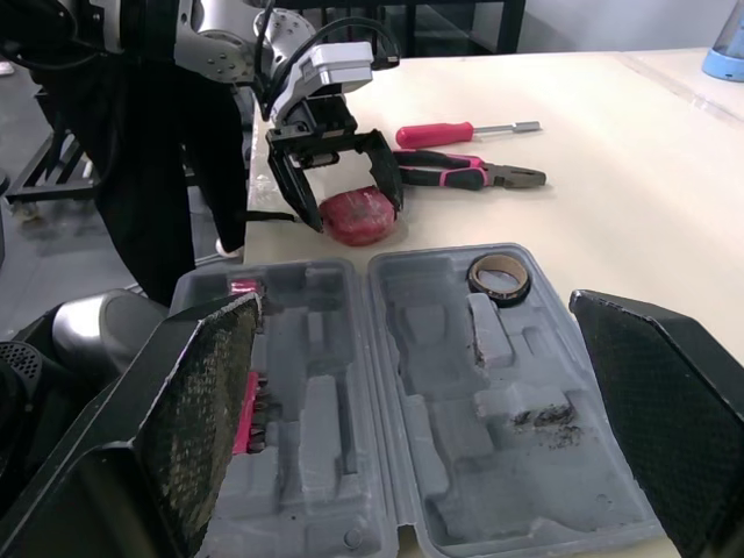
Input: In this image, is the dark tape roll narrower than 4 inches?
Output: Yep.
